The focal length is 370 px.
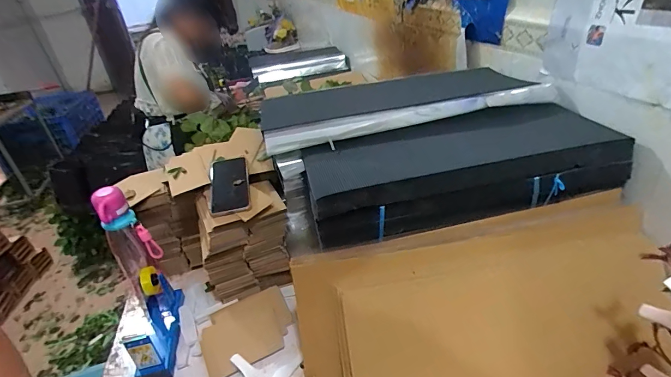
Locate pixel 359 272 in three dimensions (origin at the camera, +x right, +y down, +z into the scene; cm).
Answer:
(3.8, 13.4, 58.5)

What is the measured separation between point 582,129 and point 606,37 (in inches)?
6.54

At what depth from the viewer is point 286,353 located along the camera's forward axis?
2.271 ft

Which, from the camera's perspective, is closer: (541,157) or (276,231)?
(541,157)

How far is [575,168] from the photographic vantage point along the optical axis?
2.022 feet

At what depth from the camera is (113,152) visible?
250.0 centimetres

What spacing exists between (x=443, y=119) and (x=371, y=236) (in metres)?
0.294

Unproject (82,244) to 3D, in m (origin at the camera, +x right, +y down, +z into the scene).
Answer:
(-1.590, 0.351, 2.292)

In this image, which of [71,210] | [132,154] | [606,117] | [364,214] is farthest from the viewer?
[132,154]

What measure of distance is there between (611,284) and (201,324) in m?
0.770

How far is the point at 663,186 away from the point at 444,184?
39.0 cm

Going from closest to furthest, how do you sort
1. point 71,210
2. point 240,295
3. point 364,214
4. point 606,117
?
point 364,214
point 606,117
point 240,295
point 71,210

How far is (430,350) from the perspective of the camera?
2.012 ft

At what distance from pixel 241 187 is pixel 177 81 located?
91.6cm

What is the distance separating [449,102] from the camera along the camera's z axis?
29.44 inches

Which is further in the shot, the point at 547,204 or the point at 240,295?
the point at 240,295

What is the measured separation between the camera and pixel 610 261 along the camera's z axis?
645 millimetres

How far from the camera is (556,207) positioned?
0.647 metres

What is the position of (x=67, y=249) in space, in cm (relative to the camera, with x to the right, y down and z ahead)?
(-174.7, 40.0, 238.3)

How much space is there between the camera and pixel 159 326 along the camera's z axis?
760mm

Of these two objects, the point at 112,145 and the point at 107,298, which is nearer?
the point at 107,298

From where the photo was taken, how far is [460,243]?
2.005ft

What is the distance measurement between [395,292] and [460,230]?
152 millimetres
